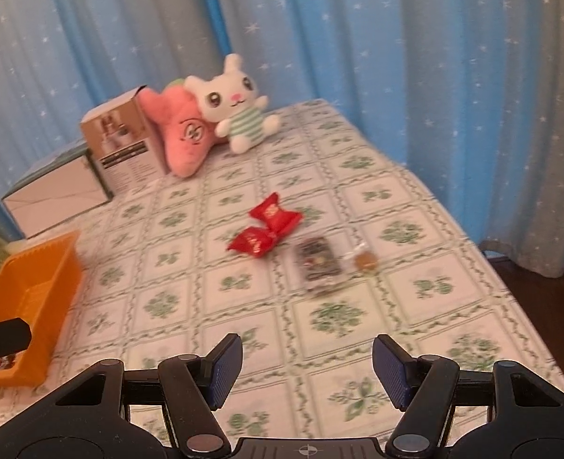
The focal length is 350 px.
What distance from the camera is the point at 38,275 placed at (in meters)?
0.53

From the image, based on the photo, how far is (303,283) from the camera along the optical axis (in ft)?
1.25

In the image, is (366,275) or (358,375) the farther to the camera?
(366,275)

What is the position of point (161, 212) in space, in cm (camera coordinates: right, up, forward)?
(-20.6, 3.1, 58.0)

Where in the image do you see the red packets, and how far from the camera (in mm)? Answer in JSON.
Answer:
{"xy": [269, 228], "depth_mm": 457}

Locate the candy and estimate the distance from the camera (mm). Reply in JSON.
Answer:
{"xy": [365, 259], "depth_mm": 368}

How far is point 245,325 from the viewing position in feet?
1.16

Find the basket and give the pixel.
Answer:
(33, 308)

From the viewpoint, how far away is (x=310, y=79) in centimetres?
82.8

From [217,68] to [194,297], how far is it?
23.61 inches

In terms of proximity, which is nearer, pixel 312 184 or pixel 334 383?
pixel 334 383

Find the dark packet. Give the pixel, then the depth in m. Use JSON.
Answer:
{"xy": [319, 264], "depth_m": 0.366}

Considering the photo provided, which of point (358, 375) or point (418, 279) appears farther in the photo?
point (418, 279)

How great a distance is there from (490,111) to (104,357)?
1.05 meters

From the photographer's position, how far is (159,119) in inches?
25.94

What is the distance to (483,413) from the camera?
0.683ft

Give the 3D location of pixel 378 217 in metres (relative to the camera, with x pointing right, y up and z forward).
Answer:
(0.120, 0.015, 0.429)

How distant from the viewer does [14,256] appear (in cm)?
51.8

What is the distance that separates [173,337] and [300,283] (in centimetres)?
15.5

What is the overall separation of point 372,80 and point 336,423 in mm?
821

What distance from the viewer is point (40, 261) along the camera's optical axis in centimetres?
51.5
